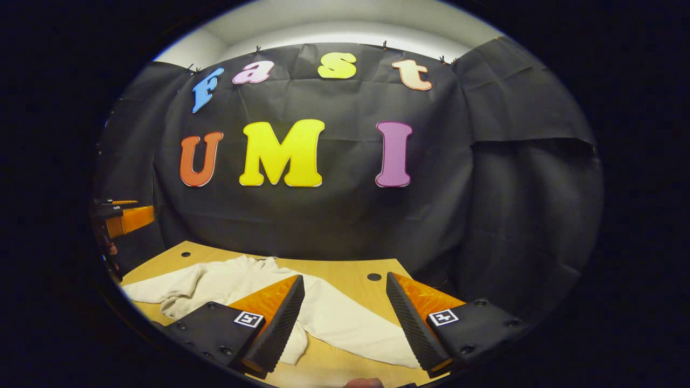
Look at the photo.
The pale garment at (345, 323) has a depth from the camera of 333 mm.
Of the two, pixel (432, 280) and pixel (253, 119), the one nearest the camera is pixel (253, 119).
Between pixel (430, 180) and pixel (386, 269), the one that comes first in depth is pixel (386, 269).
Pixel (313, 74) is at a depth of 639 mm.
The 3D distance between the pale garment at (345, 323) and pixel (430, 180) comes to 718 mm.
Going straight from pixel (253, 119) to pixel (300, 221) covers 571 mm.
